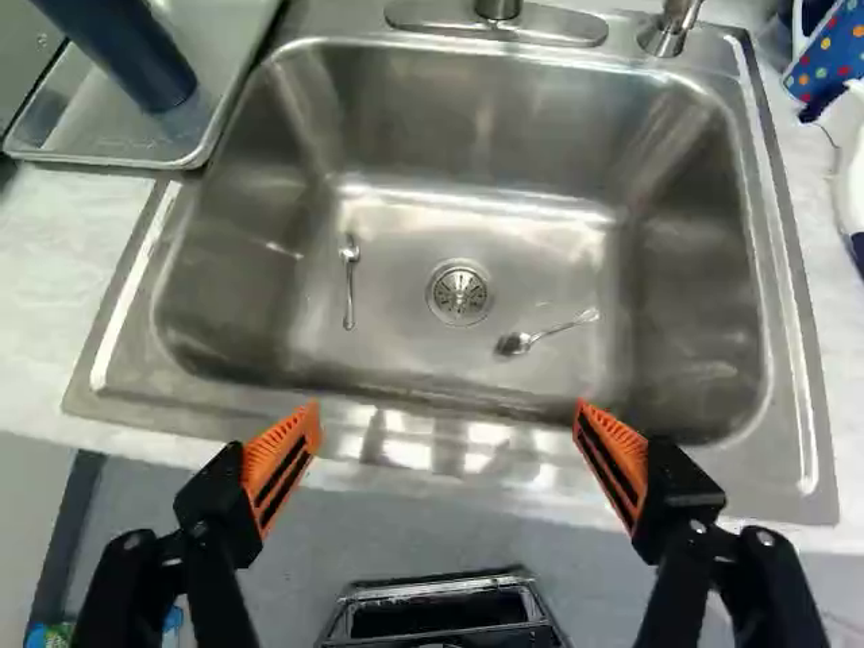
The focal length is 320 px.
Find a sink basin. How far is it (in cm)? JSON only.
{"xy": [417, 289], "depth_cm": 51.7}
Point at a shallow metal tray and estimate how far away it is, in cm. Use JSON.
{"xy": [204, 130], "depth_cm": 32.8}
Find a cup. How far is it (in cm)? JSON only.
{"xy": [132, 56], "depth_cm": 28.7}
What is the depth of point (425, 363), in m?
0.483
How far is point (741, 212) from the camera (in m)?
0.309
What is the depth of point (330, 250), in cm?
51.7
